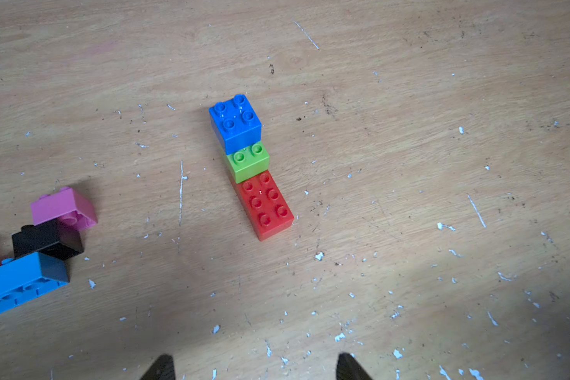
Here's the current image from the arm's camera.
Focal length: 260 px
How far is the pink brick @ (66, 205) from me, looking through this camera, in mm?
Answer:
199 mm
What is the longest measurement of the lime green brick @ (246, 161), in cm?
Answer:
3.3 cm
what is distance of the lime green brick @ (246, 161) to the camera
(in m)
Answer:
0.208 m
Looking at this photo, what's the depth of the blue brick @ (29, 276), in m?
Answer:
0.181 m
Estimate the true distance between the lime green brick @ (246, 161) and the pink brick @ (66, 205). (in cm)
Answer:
14.2 cm
